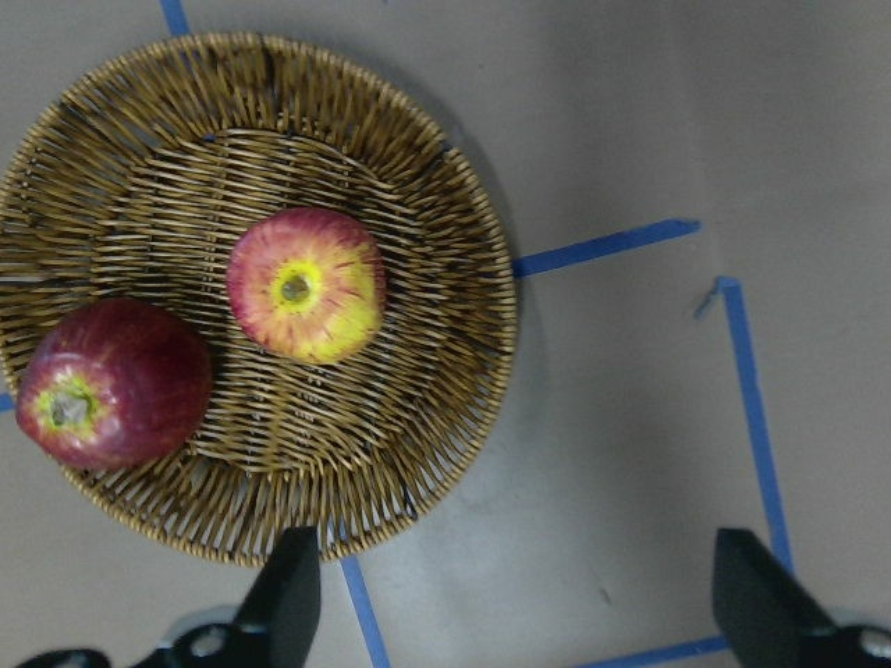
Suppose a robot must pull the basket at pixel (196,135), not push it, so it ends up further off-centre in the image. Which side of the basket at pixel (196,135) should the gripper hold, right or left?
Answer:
left
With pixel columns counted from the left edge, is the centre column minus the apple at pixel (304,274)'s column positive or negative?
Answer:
positive
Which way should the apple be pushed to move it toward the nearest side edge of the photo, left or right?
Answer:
left
